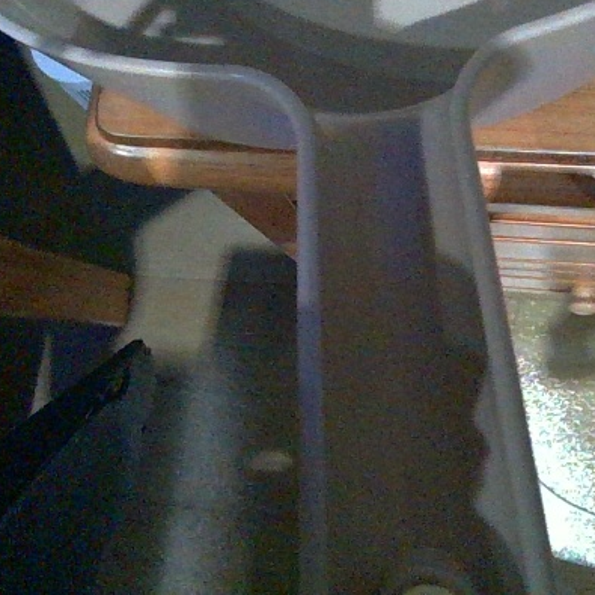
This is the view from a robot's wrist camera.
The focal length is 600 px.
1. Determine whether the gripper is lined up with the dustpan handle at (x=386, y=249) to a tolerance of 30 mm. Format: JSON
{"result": true}
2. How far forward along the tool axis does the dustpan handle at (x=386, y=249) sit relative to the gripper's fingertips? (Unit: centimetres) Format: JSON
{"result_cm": 0.8}
